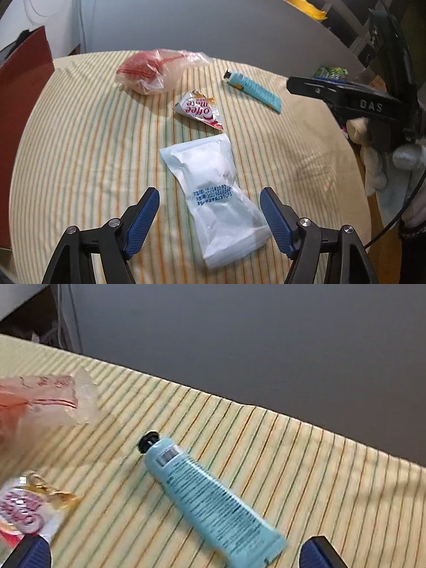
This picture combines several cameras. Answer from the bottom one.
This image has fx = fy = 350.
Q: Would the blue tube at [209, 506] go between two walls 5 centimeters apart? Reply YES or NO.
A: YES.
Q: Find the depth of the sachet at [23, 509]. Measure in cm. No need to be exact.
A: Around 21 centimeters.
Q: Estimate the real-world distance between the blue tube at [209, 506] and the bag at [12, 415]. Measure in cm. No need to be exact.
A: Around 14 centimeters.
